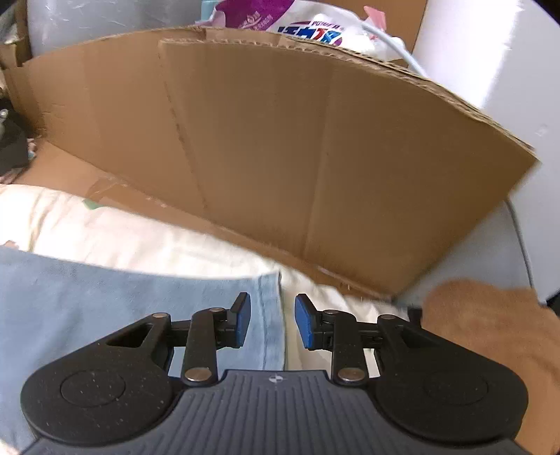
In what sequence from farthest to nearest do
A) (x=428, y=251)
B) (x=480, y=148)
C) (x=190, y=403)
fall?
(x=428, y=251)
(x=480, y=148)
(x=190, y=403)

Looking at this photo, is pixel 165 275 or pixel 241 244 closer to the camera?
pixel 165 275

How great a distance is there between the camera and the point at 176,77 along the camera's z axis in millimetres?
150

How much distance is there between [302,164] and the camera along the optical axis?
166 millimetres

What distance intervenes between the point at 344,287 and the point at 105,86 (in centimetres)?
34.5

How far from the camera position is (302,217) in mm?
213

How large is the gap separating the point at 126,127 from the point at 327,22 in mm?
234

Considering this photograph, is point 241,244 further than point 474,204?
Yes

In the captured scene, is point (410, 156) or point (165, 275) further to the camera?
point (165, 275)

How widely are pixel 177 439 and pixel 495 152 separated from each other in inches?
6.27

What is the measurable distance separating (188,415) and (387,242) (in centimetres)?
18.0

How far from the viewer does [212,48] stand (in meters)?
0.117

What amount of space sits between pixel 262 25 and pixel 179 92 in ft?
0.300

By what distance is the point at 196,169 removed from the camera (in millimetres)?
228

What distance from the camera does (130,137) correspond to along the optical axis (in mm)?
248

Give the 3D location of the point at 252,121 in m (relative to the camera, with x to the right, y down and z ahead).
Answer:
(-0.017, -0.075, 0.154)

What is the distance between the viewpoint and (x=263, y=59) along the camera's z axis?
113 mm

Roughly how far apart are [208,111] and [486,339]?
0.774 ft

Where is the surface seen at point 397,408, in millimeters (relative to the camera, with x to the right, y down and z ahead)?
(25, 35, 42)

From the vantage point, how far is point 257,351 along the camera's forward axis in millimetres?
194

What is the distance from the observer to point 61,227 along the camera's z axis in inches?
9.90

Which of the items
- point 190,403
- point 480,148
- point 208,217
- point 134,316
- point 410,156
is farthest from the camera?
point 208,217

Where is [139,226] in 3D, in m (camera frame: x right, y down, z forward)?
(-0.162, -0.014, 0.270)
